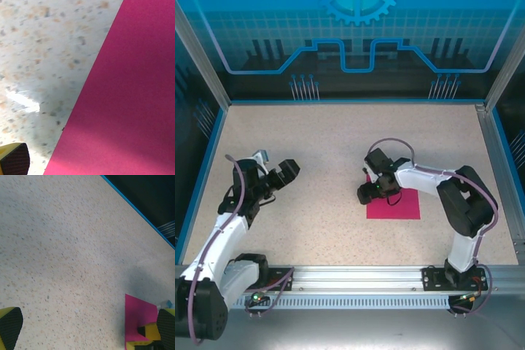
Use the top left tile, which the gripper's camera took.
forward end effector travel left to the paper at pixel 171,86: 0.4 in
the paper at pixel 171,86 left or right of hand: Right
